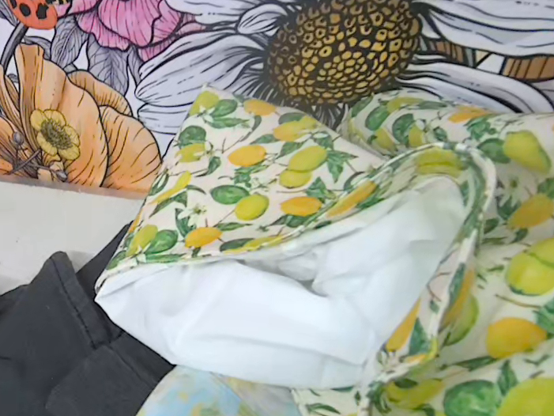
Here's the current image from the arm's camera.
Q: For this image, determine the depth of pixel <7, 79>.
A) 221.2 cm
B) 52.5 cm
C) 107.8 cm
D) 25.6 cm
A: B
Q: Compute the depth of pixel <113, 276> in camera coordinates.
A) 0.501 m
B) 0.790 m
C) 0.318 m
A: C
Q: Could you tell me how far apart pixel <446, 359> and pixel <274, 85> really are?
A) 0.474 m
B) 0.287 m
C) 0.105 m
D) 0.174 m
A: B
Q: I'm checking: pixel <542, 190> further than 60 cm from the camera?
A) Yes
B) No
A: B
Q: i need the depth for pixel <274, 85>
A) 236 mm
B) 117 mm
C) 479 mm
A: C
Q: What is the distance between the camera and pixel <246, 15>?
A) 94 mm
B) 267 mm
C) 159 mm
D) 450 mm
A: D
